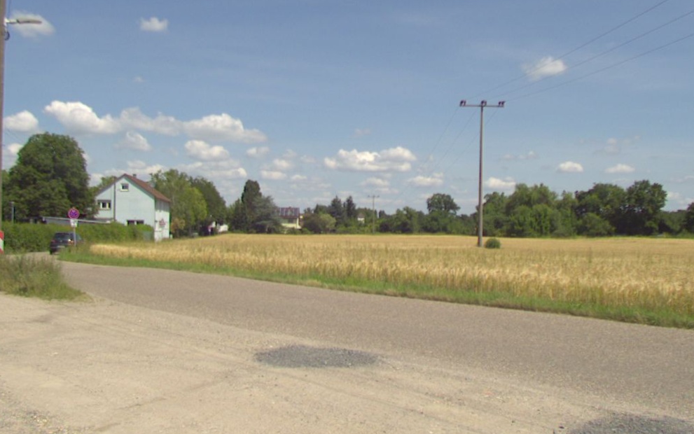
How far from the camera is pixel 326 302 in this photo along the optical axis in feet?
42.5

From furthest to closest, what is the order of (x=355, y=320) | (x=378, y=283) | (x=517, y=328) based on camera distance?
1. (x=378, y=283)
2. (x=355, y=320)
3. (x=517, y=328)

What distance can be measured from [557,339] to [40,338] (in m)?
6.76

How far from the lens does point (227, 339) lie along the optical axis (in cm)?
908

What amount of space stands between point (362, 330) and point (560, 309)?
394 centimetres

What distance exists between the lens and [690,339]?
29.4 ft

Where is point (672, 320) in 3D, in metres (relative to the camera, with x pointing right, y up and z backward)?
(4.71, -1.47, -10.31)

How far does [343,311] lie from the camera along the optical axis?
1165cm

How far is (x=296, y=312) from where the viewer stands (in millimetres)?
11372

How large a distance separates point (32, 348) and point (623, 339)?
286 inches

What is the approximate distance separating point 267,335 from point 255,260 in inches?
506

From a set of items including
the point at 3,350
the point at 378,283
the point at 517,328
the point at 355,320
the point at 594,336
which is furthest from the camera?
the point at 378,283

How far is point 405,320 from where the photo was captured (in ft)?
34.3

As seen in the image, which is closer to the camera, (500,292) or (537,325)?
(537,325)

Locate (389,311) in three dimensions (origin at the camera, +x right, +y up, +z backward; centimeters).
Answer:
(69, -153, -1158)

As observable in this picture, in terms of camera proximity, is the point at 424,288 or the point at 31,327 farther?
the point at 424,288

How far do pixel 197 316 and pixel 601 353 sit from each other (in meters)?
6.26

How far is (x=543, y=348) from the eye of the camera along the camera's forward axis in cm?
822

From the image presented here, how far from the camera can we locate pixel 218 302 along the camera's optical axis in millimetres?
12911

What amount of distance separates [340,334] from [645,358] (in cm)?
373

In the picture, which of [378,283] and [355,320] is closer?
[355,320]

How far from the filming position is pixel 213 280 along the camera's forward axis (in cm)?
1808

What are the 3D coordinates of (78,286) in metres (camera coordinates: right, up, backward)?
(-6.45, -1.63, -16.52)
